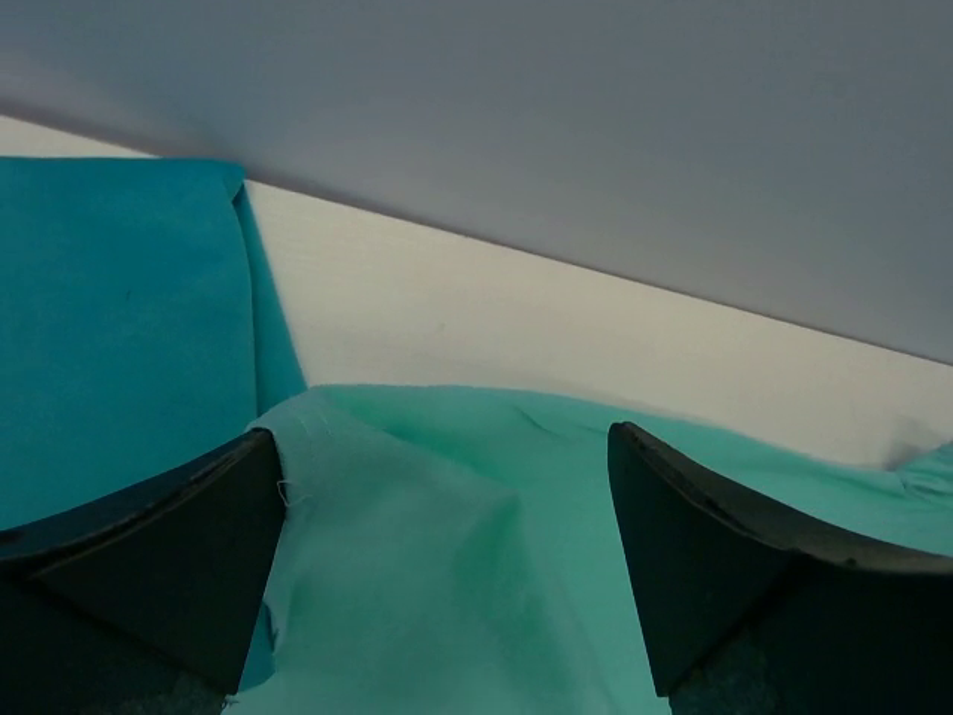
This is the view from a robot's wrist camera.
How far left or right should I steer the arm to line up with the teal-blue shirt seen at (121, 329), in cm?

left 13.5

How far is the teal-blue shirt beyond where the jaws currently end, along the gripper axis, in cm?

7.2

